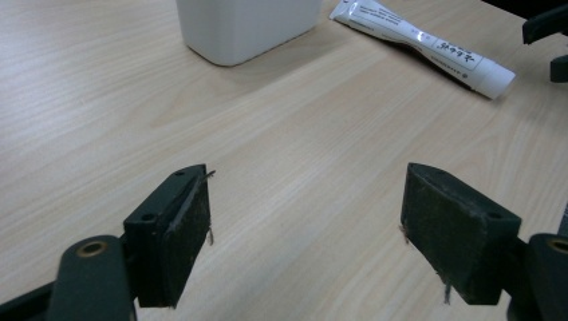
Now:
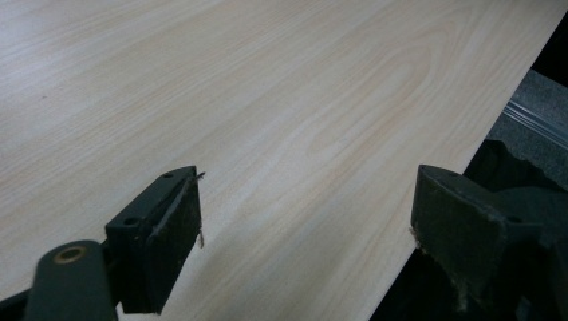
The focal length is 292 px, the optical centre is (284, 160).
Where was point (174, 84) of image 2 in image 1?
[219, 233]
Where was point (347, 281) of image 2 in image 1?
out of view
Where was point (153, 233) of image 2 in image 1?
on the gripper
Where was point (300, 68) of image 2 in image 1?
[341, 211]
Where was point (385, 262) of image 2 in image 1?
out of view
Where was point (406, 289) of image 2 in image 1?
out of view
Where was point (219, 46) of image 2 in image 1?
[261, 184]
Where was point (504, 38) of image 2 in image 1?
[532, 170]
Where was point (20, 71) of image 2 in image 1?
[69, 216]
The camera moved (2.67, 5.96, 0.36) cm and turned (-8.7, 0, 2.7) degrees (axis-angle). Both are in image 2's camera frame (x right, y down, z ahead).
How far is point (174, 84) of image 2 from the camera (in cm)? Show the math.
In image 1: (219, 233)
Lens distortion: small
With the camera's turn undone = (219, 233) rotated by (8.7, 0, -2.7) degrees = (223, 190)
Parallax in y = 190 − 84 = 106 px
Pixels from centre = 190 − 160 = 30 px
Depth = (focal length × move down − pixels from centre × move ahead) / parallax = (292 × 5.96 − 30 × 0.36) / 106 = (1740.32 − 10.8) / 106 = 1729.52 / 106 = 16.3 cm
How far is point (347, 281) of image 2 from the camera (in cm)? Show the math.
In image 1: out of view, so can't triangulate
Estimated depth ≈ 12.1 cm
